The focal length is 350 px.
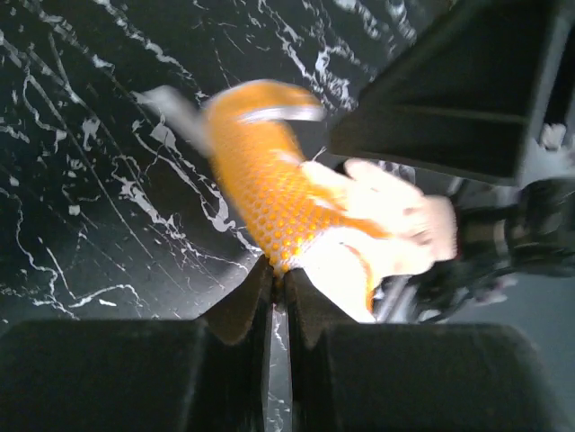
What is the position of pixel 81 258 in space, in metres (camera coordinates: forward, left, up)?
(0.227, 0.129, -0.026)

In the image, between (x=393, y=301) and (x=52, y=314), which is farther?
(x=393, y=301)

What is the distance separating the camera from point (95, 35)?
0.24 metres

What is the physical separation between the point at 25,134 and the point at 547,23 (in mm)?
264

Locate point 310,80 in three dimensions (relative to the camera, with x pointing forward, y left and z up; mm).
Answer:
(335, -28, 132)

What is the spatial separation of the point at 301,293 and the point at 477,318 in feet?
1.49

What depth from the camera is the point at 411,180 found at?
1.320 ft

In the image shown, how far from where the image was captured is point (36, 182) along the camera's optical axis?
8.50 inches

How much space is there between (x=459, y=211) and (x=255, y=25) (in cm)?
30.7

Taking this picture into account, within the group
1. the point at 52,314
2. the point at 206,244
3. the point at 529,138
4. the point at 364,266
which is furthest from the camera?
the point at 206,244

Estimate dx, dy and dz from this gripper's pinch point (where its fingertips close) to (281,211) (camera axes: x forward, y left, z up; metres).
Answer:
(-0.011, -0.001, 0.022)

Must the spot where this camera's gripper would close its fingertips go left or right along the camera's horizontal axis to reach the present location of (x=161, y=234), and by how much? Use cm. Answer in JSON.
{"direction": "left", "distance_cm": 8.5}

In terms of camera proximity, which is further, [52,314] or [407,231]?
[407,231]

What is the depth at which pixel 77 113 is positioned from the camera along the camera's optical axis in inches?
9.06

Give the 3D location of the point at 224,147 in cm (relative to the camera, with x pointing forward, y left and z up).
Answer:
(16.7, 2.7, 3.4)

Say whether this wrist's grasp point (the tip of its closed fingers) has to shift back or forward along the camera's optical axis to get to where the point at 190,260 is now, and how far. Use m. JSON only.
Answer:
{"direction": "forward", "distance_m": 0.115}

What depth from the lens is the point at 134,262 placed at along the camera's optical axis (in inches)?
9.58

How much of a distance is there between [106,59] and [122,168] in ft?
0.25

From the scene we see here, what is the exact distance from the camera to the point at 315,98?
33.7 cm

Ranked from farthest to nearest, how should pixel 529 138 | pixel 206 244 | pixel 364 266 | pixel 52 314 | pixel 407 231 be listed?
pixel 407 231
pixel 206 244
pixel 52 314
pixel 364 266
pixel 529 138

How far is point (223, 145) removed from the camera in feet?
0.55

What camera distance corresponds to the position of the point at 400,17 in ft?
1.35

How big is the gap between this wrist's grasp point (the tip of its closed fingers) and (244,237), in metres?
0.14

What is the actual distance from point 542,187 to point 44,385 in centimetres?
41.4

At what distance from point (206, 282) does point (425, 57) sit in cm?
20.9

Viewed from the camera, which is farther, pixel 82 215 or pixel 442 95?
pixel 82 215

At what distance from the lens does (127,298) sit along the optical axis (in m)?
0.24
